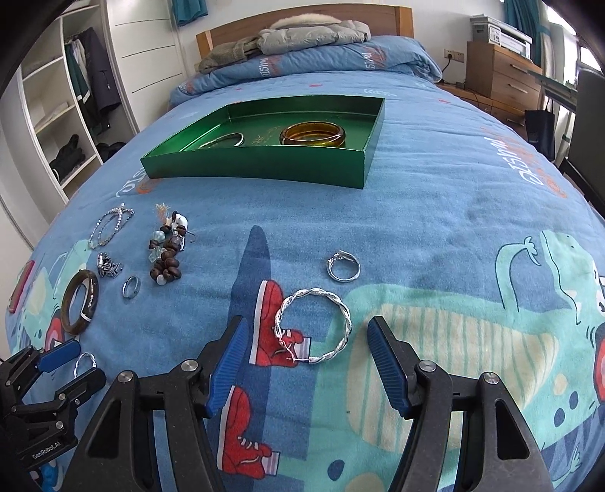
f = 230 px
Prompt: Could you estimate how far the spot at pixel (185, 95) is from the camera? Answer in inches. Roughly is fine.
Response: 39

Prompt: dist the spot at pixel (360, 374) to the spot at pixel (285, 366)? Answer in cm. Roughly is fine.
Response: 4

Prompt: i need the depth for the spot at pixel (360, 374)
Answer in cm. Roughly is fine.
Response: 10

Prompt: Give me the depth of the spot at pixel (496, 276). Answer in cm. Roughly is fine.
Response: 11

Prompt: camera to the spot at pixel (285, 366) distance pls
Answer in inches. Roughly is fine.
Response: 4

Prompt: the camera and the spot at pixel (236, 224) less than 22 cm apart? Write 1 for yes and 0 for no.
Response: 1

